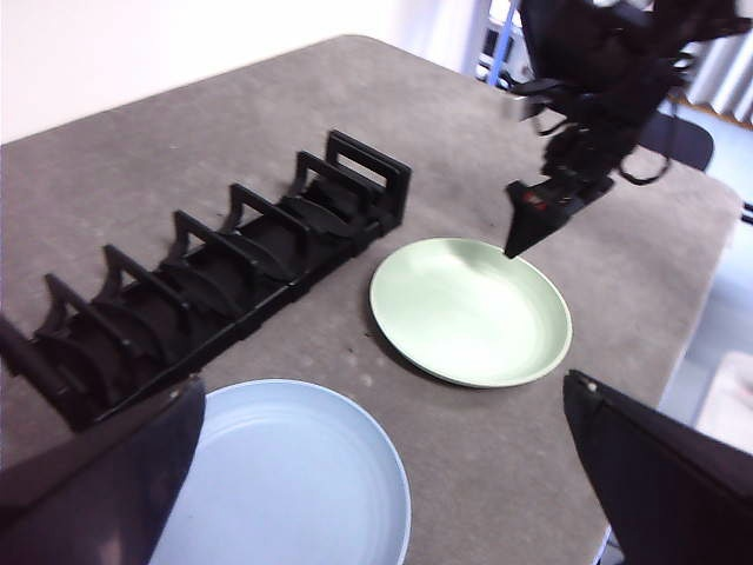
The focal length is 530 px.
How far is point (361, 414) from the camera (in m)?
0.420
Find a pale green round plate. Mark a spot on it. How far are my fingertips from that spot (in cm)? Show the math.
Where the fingertips would meet: pixel (385, 391), depth ≈ 13.3 cm
Pale green round plate: pixel (472, 314), depth ≈ 54.6 cm
Forward = object depth − fingertip depth = 54.6 − 13.3 = 41.3 cm
Right of the fingertips ≈ 8.9 cm
Down from the fingertips ≈ 0.5 cm
Total distance = √(forward² + right² + down²) = √(41.3² + 8.9² + 0.5²) = 42.3 cm
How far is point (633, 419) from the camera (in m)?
0.103
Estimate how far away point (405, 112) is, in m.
0.857
